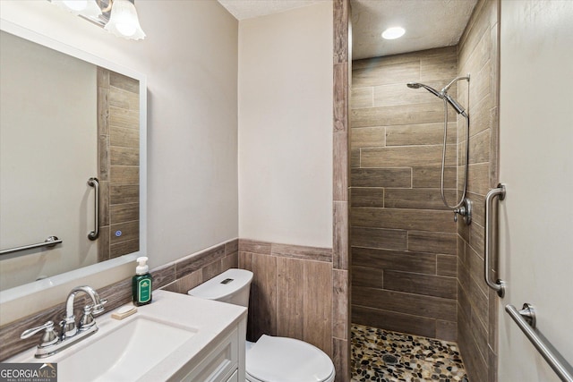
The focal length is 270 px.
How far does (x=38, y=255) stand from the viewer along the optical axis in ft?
2.97

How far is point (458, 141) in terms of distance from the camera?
86.0 inches

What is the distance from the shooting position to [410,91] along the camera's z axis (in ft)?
7.68

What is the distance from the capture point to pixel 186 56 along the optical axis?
1505 millimetres

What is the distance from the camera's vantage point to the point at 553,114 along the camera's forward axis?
843mm

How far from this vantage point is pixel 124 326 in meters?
1.01

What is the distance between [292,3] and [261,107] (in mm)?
669

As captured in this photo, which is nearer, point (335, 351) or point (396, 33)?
point (335, 351)

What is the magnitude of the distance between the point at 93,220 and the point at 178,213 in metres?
0.44

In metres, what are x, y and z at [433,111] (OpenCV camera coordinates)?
(1.24, -0.67, 2.29)

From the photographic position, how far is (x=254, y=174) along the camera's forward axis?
192 centimetres

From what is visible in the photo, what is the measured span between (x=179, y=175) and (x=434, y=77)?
2.19 m

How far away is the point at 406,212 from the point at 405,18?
1.50 m

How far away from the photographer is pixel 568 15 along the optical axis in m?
0.77

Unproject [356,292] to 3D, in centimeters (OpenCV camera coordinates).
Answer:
(67, 97, 261)

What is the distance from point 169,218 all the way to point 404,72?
2239mm

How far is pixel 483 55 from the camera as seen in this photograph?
157 centimetres

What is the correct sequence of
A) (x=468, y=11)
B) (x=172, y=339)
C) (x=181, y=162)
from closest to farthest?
(x=172, y=339) < (x=181, y=162) < (x=468, y=11)

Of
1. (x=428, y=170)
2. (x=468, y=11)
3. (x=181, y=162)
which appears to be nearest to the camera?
(x=181, y=162)

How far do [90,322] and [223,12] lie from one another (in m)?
1.86

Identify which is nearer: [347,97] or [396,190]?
[347,97]

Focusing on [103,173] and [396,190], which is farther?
[396,190]

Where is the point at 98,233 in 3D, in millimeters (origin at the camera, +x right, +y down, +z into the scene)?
(-750, 167, 1079)
